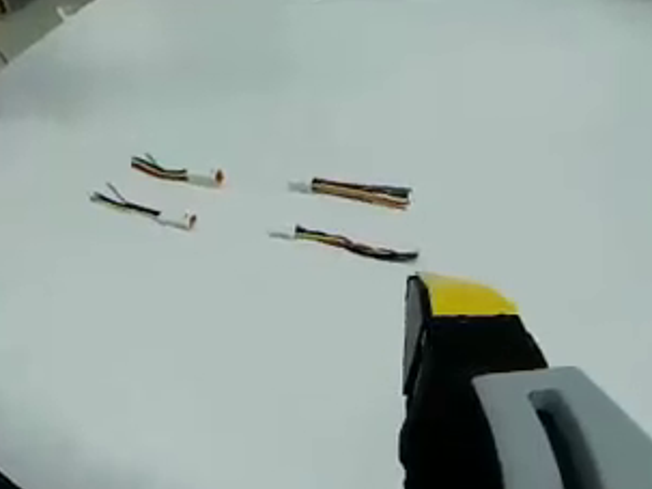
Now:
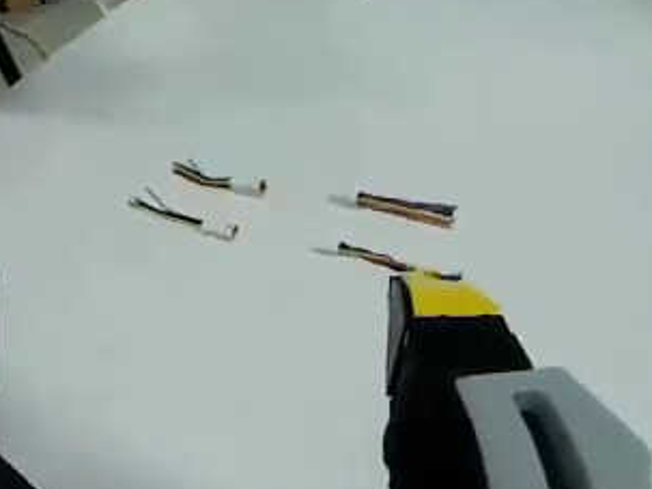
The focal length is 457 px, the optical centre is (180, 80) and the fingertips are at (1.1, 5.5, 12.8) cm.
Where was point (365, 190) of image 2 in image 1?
[320, 176]
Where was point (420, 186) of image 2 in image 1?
[377, 171]
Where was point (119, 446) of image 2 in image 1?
[91, 439]
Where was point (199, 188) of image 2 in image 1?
[157, 181]
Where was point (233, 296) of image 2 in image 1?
[193, 282]
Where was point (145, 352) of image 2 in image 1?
[110, 341]
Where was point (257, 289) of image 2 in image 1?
[216, 275]
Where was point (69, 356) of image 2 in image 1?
[39, 351]
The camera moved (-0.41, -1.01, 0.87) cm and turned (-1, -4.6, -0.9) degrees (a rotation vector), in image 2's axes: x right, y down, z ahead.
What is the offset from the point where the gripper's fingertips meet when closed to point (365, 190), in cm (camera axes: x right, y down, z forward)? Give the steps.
In image 1: (320, 176)
Lens distortion: too large to triangulate
Estimated depth ≈ 28.7 cm
Right of the camera ≈ 12.6 cm
Down from the camera ≈ 7.5 cm
From the fingertips = (right, down, depth) − fingertips = (12.6, 7.5, 28.7) − (1.1, 5.5, 12.8) = (11.5, 2.0, 15.9) cm
Would closing now pinch that exact spot? no
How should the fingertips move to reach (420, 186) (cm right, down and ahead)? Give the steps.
In image 1: (377, 171)
Lens distortion: too large to triangulate
Estimated depth ≈ 27.0 cm
Right of the camera ≈ 16.0 cm
Down from the camera ≈ 7.1 cm
From the fingertips = (right, down, depth) − fingertips = (16.0, 7.1, 27.0) − (1.1, 5.5, 12.8) = (14.9, 1.6, 14.2) cm
Would closing now pinch that exact spot? no
